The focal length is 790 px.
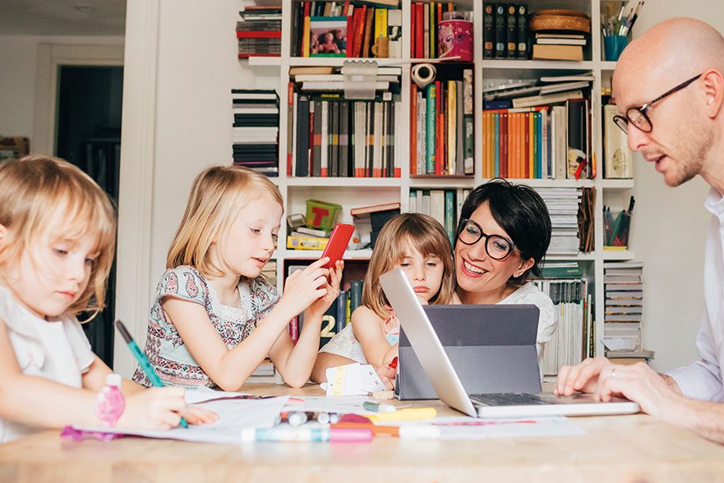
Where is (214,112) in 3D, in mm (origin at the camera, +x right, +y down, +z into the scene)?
(-644, -568, 3473)

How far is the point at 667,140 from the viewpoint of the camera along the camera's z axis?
152 cm

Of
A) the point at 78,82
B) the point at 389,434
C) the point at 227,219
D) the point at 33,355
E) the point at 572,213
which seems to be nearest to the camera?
the point at 389,434

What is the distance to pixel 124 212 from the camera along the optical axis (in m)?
3.42

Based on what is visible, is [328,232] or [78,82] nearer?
[328,232]

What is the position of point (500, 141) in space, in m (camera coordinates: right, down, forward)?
(0.58, -0.41, 3.26)

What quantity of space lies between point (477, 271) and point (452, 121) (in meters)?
1.20

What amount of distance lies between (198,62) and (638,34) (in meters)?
1.93

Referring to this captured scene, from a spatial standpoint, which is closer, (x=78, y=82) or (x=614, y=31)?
(x=614, y=31)

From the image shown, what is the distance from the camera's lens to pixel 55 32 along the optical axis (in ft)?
18.3

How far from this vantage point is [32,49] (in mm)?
5656

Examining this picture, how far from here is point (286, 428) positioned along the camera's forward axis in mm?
1022

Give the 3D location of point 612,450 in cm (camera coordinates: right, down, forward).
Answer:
(29, 24, 91)

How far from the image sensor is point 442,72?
325cm

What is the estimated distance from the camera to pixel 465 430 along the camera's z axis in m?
1.04

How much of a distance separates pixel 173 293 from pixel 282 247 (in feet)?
4.71

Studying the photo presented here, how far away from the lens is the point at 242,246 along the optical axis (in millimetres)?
1843

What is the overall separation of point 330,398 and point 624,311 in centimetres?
208

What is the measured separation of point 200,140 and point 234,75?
0.32 meters

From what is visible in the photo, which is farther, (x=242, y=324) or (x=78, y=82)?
(x=78, y=82)

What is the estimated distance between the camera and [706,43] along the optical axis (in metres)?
1.49

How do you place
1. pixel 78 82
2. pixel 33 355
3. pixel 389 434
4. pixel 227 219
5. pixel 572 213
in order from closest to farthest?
pixel 389 434
pixel 33 355
pixel 227 219
pixel 572 213
pixel 78 82

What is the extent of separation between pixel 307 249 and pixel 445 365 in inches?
80.1
